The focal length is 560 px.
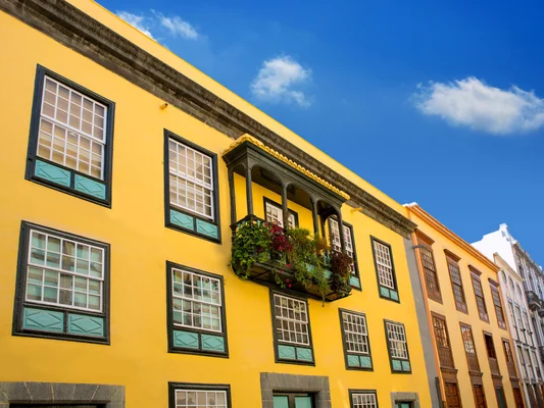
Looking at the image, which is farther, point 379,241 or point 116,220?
point 379,241

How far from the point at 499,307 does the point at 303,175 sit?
62.7 ft

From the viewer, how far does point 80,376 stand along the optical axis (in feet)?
27.7

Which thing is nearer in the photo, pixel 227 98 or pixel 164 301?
pixel 164 301

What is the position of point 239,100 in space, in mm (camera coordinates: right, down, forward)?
(-866, -2744, 14810)

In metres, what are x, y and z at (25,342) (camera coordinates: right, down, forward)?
(-3.52, 1.97, 7.93)

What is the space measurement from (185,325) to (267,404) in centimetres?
270

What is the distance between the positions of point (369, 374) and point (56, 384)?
31.7 feet

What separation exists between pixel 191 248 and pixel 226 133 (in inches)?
143

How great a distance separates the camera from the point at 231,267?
12169mm

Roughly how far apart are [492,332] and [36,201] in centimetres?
2321

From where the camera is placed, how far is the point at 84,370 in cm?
853

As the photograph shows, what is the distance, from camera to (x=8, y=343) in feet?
25.5

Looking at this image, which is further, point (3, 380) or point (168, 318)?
point (168, 318)

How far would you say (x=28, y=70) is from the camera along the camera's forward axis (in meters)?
9.67

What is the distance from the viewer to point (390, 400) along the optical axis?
630 inches

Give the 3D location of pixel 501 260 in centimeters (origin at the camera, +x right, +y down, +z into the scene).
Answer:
(1302, 321, 3192)

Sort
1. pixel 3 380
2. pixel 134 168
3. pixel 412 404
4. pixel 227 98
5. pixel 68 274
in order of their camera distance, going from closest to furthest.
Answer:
pixel 3 380 → pixel 68 274 → pixel 134 168 → pixel 227 98 → pixel 412 404

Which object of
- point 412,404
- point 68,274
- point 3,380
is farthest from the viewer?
point 412,404

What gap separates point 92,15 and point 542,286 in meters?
41.0

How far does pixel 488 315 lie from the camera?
2663 cm

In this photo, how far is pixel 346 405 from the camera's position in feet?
46.2

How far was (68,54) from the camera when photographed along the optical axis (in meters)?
10.6
